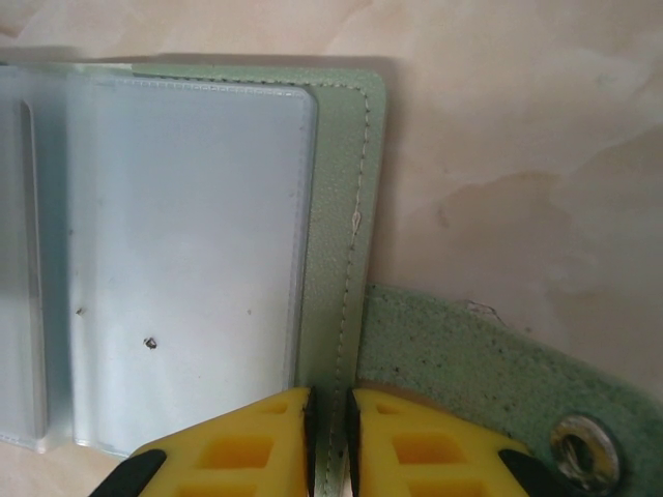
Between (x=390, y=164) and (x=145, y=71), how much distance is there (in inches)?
2.34

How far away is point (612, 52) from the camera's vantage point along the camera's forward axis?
2.71 inches

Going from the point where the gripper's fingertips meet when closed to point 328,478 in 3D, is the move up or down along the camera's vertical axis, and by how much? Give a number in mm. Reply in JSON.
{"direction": "down", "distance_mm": 17}

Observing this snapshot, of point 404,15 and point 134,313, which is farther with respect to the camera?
point 134,313

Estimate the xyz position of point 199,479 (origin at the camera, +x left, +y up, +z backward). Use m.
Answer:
(0.019, -0.032, -0.057)

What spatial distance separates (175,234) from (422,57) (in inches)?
2.54

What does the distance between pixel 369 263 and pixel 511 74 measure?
1.76 inches

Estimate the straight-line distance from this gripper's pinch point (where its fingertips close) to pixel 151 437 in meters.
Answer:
0.05

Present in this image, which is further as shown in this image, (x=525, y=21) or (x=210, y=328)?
(x=210, y=328)

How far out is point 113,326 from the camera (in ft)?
0.33

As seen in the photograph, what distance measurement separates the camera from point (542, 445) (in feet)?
0.25

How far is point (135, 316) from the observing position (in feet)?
0.33

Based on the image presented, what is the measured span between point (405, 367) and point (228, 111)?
0.215 ft

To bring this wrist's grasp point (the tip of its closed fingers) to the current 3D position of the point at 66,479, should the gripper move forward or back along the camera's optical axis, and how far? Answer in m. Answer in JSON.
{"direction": "forward", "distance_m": 0.032}

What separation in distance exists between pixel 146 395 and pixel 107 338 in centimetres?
1.8

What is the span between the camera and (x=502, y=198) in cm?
7.7

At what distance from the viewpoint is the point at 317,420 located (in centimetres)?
9.1

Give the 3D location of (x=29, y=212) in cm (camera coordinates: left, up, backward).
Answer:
(7.4, 1.0, -9.9)

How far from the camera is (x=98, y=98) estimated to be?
3.67 inches

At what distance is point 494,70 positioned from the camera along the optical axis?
75mm

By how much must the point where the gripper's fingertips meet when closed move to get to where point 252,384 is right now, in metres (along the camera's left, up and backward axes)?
(0.019, 0.005, 0.000)

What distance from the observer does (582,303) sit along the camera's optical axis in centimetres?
7.6

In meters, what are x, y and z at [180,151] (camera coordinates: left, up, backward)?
(0.033, 0.022, -0.090)

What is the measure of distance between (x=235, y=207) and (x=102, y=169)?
36 mm
